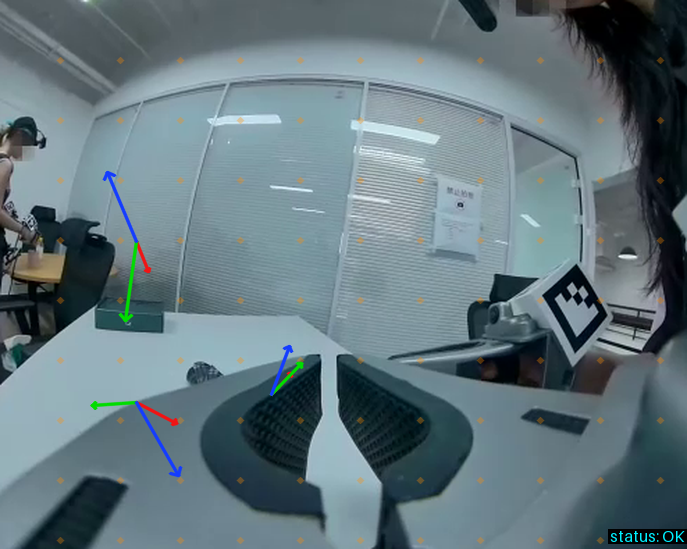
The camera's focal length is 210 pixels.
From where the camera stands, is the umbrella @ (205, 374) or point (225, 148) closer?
It looks like the umbrella @ (205, 374) is nearer.
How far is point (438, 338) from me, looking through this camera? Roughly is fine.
Approximately 125 centimetres.
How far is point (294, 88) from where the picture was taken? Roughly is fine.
Maybe 116 centimetres.
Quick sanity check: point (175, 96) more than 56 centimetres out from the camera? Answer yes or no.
Yes
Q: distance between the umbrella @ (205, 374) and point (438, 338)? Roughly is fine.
That's roughly 125 centimetres.
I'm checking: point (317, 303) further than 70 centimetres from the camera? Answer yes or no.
Yes
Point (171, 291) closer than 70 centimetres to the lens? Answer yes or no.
No
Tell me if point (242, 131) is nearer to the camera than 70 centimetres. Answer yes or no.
No
